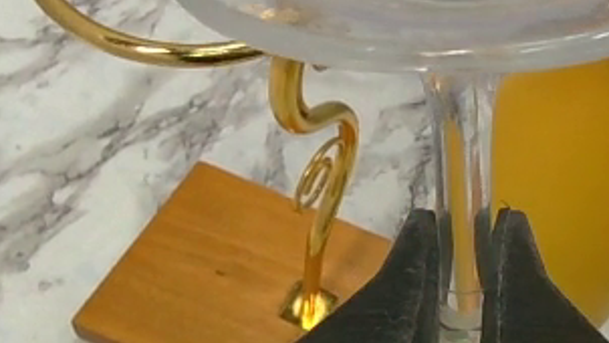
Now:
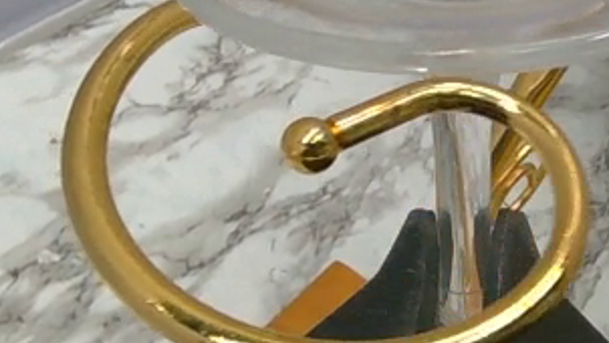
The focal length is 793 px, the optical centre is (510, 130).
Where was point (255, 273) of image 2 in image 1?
[130, 179]
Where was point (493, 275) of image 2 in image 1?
on the gripper
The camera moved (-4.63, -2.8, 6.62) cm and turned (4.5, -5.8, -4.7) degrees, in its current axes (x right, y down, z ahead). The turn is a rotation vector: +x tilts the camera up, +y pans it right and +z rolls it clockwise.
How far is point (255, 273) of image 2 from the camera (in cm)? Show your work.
Match in image 1: (130, 179)
Lens distortion: small
Without the rotation = (130, 179) rotated by (-4.5, 5.8, 4.7) degrees = (217, 211)
Parallax in y = 211 - 273 = -62 px
Pixels from centre = 211 - 130 = 81 px
Depth = (focal length * move down - pixels from centre * move ahead) / parallax = (793 * (-2.8) - 81 * 6.62) / (-62) = (-2220.4 - 536.22) / (-62) = -2756.62 / (-62) = 44.5 cm
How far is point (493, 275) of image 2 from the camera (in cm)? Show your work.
Match in image 1: it moves with the camera, so can't triangulate
Depth: about 11.1 cm
